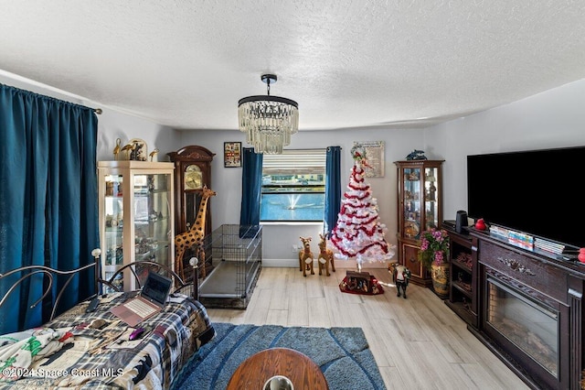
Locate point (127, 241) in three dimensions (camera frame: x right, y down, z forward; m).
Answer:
(-1.72, 0.48, 2.70)

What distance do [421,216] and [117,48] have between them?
393cm

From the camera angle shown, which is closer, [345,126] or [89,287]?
[89,287]

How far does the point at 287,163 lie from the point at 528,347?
12.0 ft

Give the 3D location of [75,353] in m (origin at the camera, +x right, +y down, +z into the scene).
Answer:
(-1.36, 0.99, 1.62)

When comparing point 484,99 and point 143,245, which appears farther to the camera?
point 143,245

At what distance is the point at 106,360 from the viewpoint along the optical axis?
1.55 m

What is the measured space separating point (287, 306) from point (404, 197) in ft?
7.96

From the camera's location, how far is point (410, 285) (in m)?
3.84

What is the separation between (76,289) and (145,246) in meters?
0.83

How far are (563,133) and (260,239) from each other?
3.94m

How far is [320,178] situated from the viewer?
4625 mm

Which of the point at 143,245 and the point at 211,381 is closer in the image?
the point at 211,381

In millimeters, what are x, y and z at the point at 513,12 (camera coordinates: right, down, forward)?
(1006, -831, 1184)

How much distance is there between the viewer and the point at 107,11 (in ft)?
3.81

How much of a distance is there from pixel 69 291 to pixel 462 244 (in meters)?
3.98

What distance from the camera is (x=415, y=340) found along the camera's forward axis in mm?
2562

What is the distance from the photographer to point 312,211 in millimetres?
4680

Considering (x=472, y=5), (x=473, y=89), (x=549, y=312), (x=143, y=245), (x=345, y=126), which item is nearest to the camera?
(x=472, y=5)

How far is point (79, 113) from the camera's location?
242cm

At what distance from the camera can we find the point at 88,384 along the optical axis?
1.35 metres

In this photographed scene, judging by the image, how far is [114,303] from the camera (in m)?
2.20

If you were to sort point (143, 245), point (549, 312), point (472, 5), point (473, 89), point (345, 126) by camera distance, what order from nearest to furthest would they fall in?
point (472, 5) < point (549, 312) < point (473, 89) < point (143, 245) < point (345, 126)
